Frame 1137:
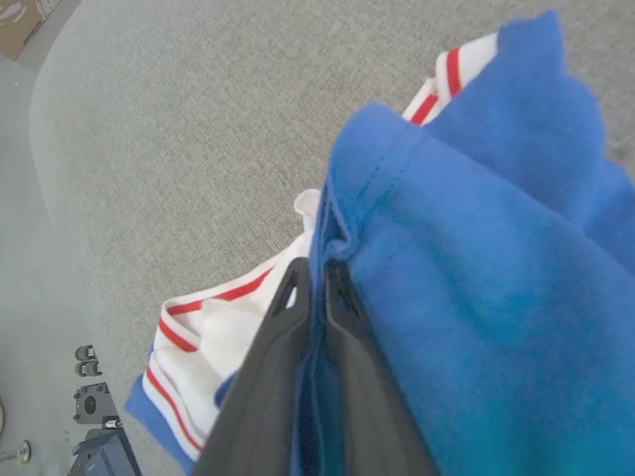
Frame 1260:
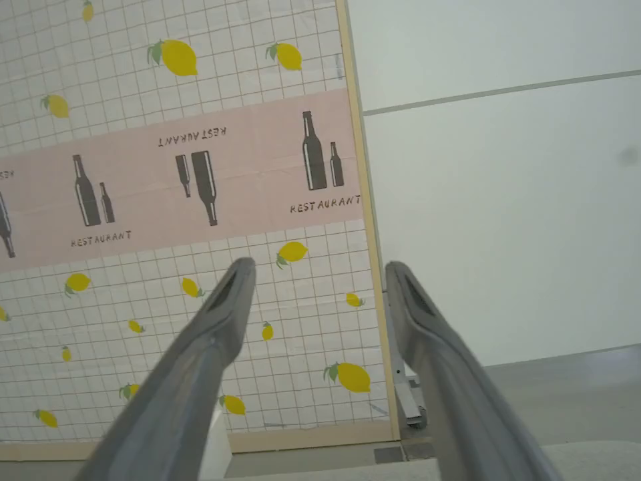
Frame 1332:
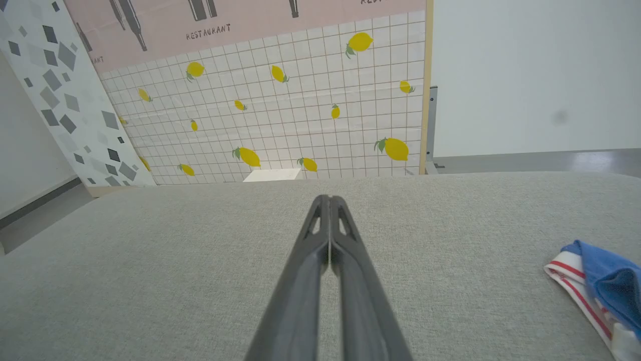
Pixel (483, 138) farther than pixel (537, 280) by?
77.6 cm
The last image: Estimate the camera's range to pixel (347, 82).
80.9 cm
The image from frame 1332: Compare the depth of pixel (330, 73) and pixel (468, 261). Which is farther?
Pixel (330, 73)
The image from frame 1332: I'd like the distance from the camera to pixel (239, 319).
22.1 cm
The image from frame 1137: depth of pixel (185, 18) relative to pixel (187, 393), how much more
6.3 cm
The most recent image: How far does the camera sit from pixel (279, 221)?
33.8 cm
